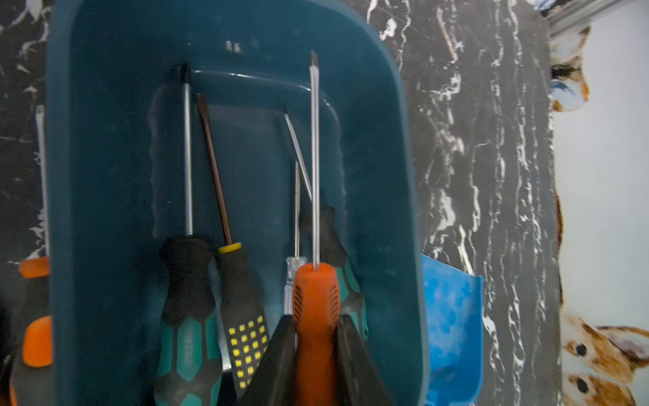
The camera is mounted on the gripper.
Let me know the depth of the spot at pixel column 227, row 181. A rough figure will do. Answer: 15 cm
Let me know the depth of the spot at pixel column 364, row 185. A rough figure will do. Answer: 18 cm
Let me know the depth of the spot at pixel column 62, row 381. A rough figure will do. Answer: 8 cm
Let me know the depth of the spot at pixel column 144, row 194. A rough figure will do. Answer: 13 cm
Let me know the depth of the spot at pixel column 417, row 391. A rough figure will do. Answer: 13 cm
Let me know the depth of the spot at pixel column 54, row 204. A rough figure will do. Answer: 8 cm
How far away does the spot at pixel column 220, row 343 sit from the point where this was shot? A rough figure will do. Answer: 15 cm
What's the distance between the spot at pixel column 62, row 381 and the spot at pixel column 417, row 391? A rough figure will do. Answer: 17 cm
